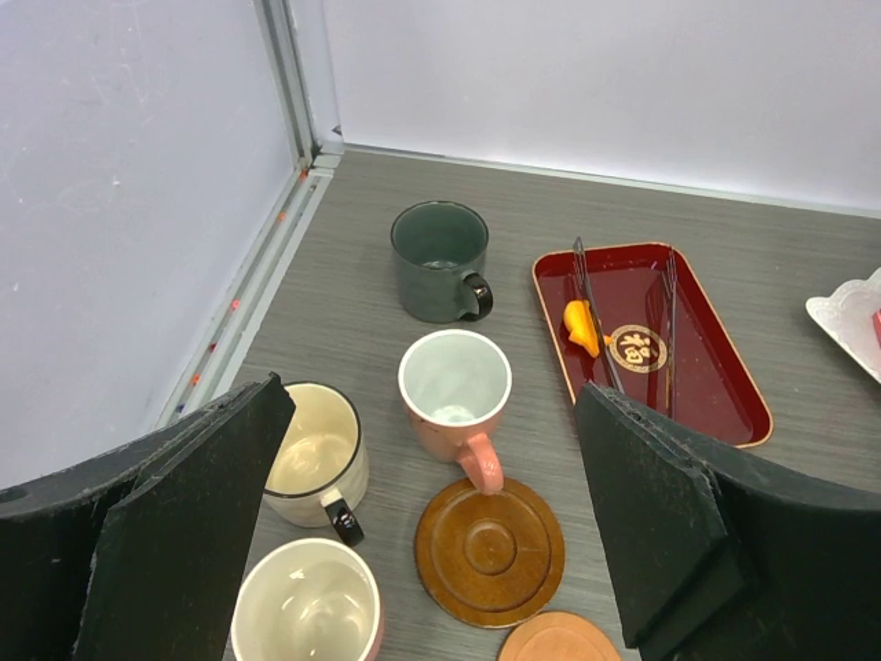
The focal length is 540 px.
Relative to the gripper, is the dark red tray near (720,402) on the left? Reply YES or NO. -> NO
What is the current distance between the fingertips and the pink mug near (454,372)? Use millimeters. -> Close to 290 mm.
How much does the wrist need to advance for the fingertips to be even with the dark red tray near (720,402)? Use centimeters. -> Roughly 17.9 cm ahead of the tips.
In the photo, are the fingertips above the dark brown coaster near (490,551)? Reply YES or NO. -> YES.
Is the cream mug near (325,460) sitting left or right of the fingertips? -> I'd say left.
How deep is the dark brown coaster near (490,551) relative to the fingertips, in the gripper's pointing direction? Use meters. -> 0.049 m along the approach axis.
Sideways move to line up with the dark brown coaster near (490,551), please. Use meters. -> From here, 0.040 m to the right.
